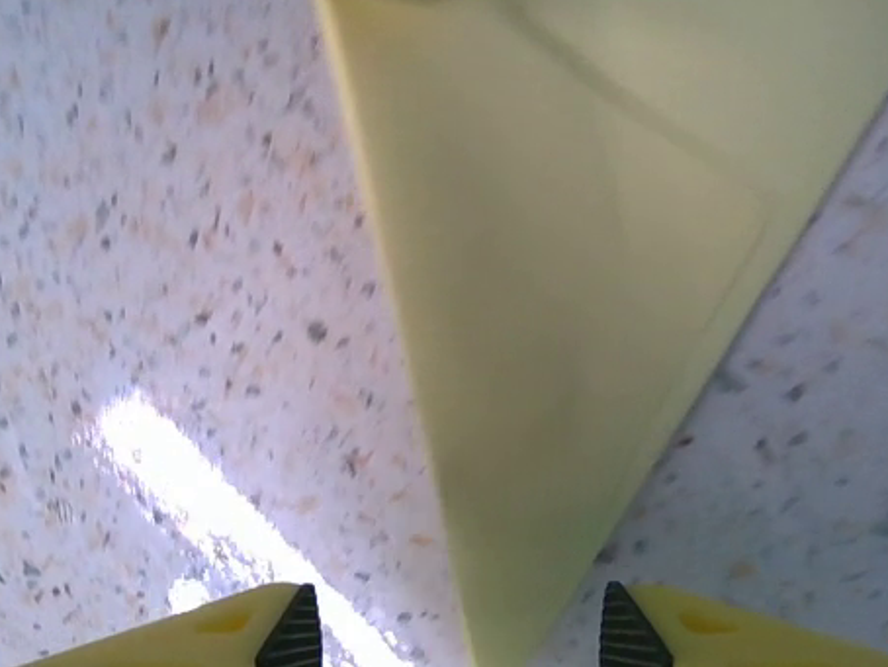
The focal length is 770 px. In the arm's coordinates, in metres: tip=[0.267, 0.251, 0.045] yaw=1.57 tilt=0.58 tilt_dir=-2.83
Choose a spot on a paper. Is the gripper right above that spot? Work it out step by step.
Paper: at (585, 253)
Where the gripper would land: (504, 563)
Error right in the picture ≈ 0.015 m
Error up in the picture ≈ 0.052 m
Picture right, in the arm's axes = (cos(yaw), sin(yaw)) = (cos(1.57), sin(1.57)) = (0.001, 1.000)
Picture up, in the arm's axes = (-sin(yaw), cos(yaw)) = (-1.000, 0.001)
Move = error right * picture right + error up * picture up = 0.015 * (0.001, 1.000) + 0.052 * (-1.000, 0.001) = (-0.052, 0.015) m
New position = tip + move = (0.267, 0.251) + (-0.052, 0.015) = (0.215, 0.266) m
Distance to move = sqrt((-0.052)^2 + 0.015^2) = 0.054 m
Lined up (within 0.02 m)? 0.054 >= 0.02, so no
